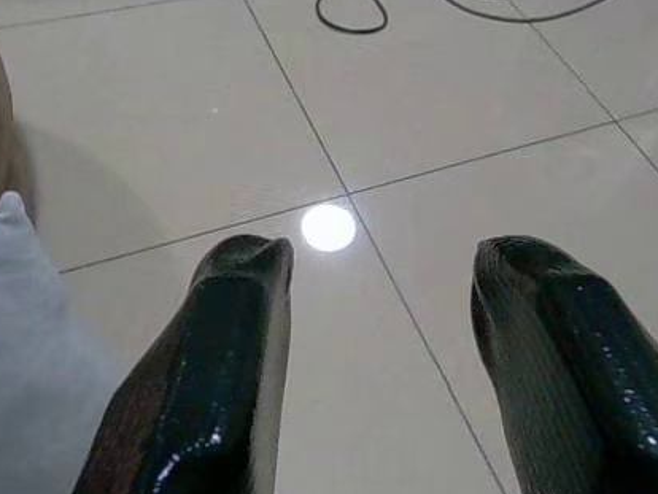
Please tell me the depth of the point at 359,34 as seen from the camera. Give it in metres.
Around 1.200 m.
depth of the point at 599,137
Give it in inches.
43.7 in.
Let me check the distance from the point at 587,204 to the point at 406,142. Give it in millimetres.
Estimated: 305 mm.
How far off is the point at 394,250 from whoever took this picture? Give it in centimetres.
Maybe 95.3 cm.
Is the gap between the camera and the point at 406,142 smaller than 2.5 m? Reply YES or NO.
YES
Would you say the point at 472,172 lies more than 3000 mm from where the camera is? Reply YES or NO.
NO
